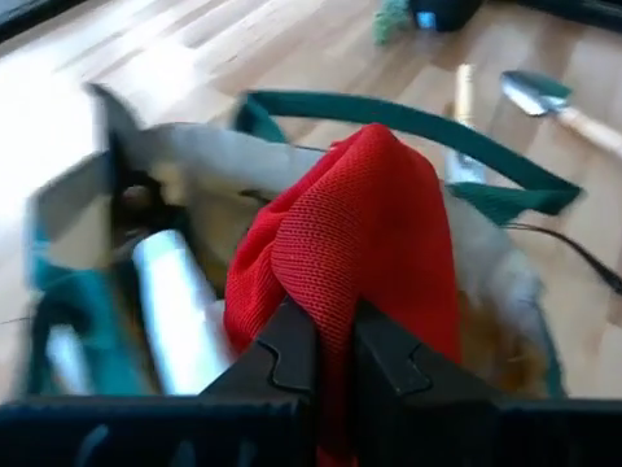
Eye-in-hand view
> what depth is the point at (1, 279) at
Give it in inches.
About 11.3 in from the camera.
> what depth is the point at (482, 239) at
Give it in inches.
About 6.5 in from the camera.
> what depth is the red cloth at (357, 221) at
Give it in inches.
About 3.9 in from the camera.
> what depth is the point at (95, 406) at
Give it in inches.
About 1.3 in from the camera.
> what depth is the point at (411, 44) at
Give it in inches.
About 20.4 in from the camera.
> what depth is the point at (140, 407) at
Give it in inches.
About 1.3 in from the camera.
